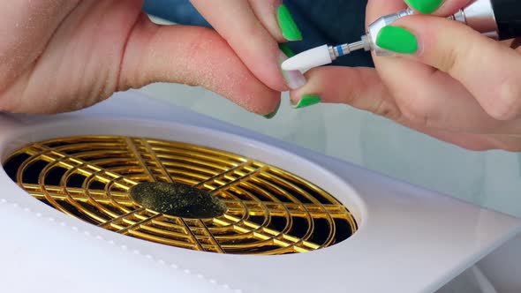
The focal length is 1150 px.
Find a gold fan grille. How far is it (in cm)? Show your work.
Location: (218, 173)
Edge pixels: (6, 162), (356, 226)
Apparent span = sqrt((356 - 6)^2 + (226 - 162)^2) = 356 px
Real span ≈ 11.1 cm
Distance from the camera = focal length * real span / apparent span = 1150 * 11.1 / 356 = 35.9 cm
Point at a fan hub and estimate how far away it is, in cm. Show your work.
Location: (177, 199)
Edge pixels: (130, 191), (225, 209)
Apparent span = sqrt((225 - 130)^2 + (209 - 191)^2) = 97 px
Real span ≈ 3.0 cm
Distance from the camera = focal length * real span / apparent span = 1150 * 3.0 / 97 = 35.6 cm
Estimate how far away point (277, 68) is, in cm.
35.7
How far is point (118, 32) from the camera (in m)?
0.39
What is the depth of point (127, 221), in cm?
33.4
